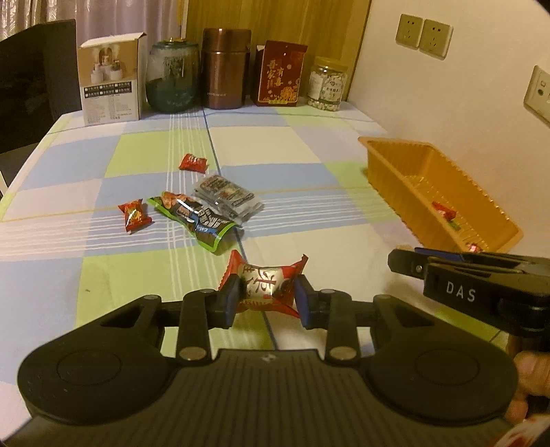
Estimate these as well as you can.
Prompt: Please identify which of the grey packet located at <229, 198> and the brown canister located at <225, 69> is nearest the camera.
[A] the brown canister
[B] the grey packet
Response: B

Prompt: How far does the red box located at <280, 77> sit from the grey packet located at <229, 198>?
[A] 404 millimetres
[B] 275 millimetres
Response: A

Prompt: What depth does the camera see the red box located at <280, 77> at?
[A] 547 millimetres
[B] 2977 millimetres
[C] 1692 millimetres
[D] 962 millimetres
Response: A

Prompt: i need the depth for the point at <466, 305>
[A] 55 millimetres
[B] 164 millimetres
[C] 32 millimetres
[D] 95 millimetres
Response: D

